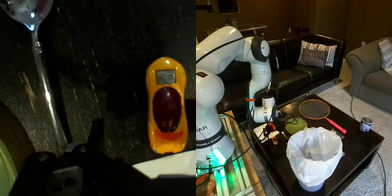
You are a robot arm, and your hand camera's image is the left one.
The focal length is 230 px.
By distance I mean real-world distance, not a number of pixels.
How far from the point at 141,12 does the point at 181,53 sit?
0.144ft

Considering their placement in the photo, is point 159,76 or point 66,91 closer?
point 159,76

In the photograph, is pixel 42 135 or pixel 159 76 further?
pixel 42 135

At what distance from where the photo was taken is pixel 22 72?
18.7cm

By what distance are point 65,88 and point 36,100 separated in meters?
0.026

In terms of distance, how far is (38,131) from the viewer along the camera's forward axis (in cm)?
19.5

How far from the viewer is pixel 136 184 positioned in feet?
0.270

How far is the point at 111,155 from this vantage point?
19.1 cm

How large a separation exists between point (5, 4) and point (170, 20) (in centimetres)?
12.0

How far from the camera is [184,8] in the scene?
0.164 m

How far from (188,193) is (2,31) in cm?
17.1

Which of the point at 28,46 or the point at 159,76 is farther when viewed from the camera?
the point at 28,46

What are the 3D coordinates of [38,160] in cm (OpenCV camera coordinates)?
(-2.7, 2.9, 10.8)

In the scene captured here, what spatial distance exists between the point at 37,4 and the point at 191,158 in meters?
0.170

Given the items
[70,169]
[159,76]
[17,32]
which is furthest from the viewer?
[17,32]

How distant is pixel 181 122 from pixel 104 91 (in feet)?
0.210

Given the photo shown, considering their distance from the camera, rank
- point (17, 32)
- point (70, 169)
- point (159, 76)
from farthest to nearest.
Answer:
point (17, 32) > point (159, 76) > point (70, 169)

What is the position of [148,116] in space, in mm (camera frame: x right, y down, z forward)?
(38, 14, 166)

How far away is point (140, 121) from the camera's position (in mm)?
183

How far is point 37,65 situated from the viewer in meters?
0.177

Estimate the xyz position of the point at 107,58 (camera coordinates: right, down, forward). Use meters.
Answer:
(0.007, -0.031, 0.177)

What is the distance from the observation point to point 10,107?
0.194m

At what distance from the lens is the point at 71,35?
17.7 centimetres
